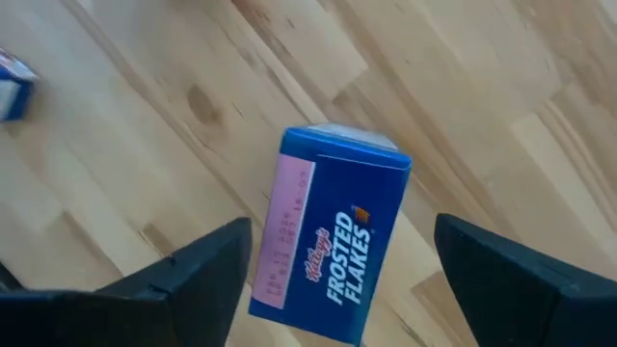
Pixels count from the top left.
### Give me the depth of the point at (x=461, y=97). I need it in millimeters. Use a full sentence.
Measured from the camera, the point at (x=461, y=97) is 202 millimeters away.

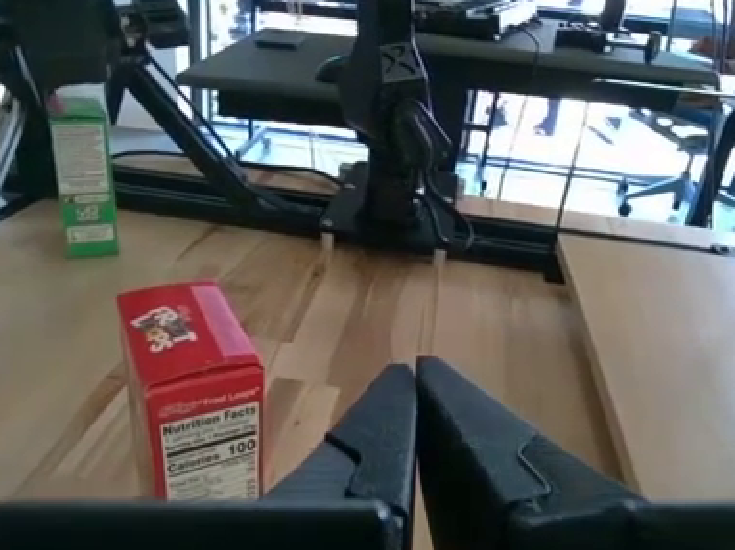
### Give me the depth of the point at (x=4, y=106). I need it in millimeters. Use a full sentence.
Measured from the camera, the point at (x=4, y=106) is 585 millimeters away.

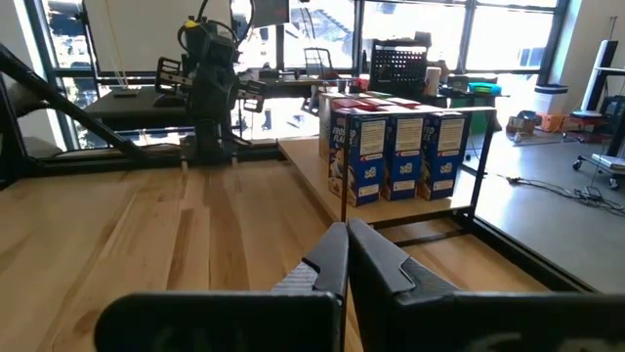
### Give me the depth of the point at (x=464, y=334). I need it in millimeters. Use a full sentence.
Measured from the camera, the point at (x=464, y=334) is 36 millimeters away.

